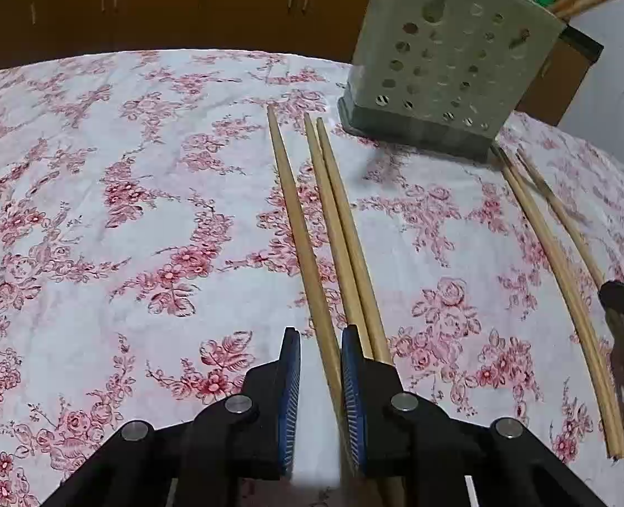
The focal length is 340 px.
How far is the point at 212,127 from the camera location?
209mm

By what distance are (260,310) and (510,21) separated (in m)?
0.227

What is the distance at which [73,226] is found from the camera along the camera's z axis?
14.1 centimetres

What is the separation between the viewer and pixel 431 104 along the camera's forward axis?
0.215 m

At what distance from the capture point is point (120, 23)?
962 millimetres

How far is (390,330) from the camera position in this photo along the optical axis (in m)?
0.141

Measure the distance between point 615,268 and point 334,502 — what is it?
0.292 meters

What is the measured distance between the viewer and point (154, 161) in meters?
0.179

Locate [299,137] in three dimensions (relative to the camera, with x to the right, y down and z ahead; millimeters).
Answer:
(-8, -77, 218)

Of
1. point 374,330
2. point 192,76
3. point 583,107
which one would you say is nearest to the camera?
point 374,330

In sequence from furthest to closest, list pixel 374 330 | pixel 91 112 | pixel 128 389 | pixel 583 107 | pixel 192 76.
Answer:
pixel 583 107 → pixel 192 76 → pixel 91 112 → pixel 374 330 → pixel 128 389

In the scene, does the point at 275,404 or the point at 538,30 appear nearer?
the point at 275,404

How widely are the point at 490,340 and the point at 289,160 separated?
15.0cm

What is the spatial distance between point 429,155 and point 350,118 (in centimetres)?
6.5

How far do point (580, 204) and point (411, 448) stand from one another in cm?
33.2

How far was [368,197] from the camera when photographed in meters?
0.192

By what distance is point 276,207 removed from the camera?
0.569 feet

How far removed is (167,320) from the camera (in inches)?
4.93

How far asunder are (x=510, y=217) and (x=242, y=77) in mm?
242

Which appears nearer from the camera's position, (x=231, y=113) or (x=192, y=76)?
(x=231, y=113)

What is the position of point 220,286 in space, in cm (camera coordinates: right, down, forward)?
(-3.8, 1.4, 14.0)

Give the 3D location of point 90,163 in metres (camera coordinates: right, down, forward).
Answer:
(-0.133, -0.053, 0.169)

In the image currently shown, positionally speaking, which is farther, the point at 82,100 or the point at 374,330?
the point at 82,100
